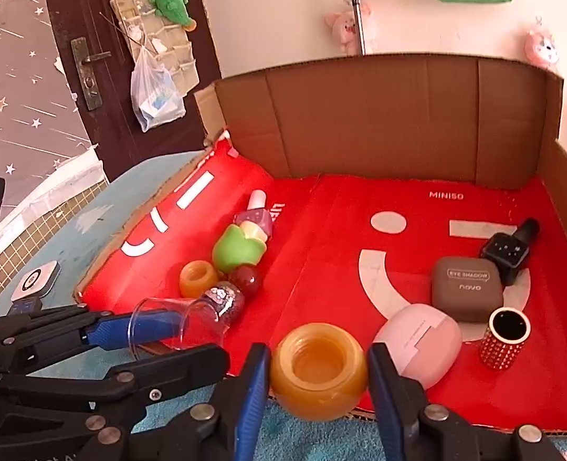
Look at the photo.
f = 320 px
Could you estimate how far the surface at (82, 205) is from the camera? 796 mm.
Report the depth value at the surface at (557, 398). 111 mm.
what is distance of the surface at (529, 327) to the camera 129 mm.
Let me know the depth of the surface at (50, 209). 696 mm.
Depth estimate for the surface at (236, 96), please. 333 mm.
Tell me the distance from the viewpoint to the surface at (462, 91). 240 mm.
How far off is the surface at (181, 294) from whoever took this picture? 257 mm.
